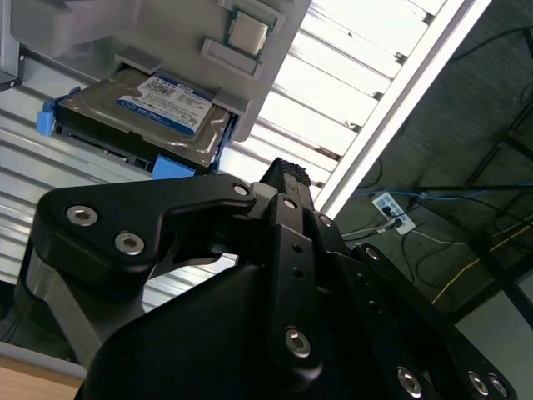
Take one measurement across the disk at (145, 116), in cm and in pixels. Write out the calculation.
True size: about 10.1 cm
Edges: (82, 90), (218, 147)
Size in the image = sqrt((218 - 82)^2 + (147 - 90)^2) = 147 px
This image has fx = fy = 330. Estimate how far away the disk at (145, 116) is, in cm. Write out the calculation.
Depth = focal length * true size / size in the image = 330 * 10.1 / 147 = 22.7 cm
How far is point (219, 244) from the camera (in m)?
0.11
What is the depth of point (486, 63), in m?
1.08
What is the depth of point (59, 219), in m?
0.07
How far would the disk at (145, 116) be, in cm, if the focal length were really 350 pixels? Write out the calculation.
Depth = focal length * true size / size in the image = 350 * 10.1 / 147 = 24.0 cm
